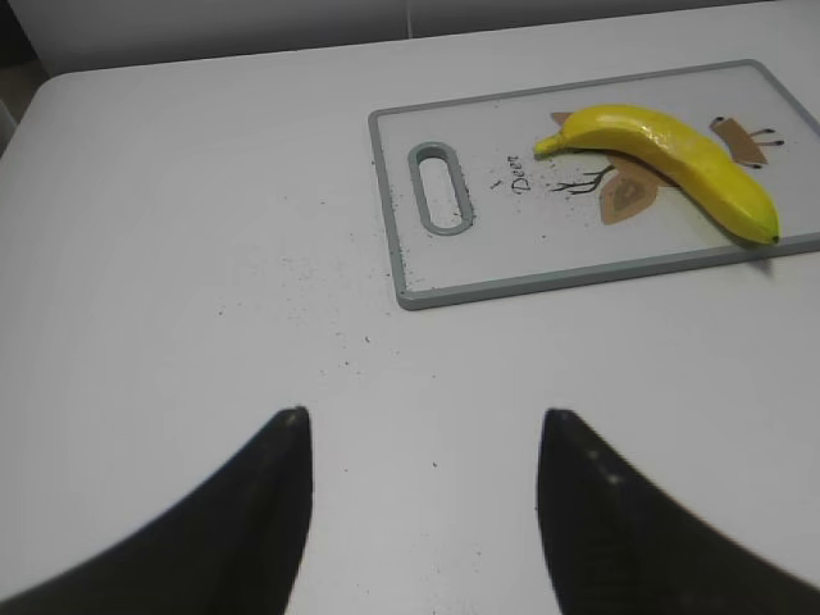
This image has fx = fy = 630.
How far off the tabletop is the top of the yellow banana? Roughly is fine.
Its top is 38 millimetres up.
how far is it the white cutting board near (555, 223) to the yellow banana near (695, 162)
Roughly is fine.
Roughly 106 millimetres.
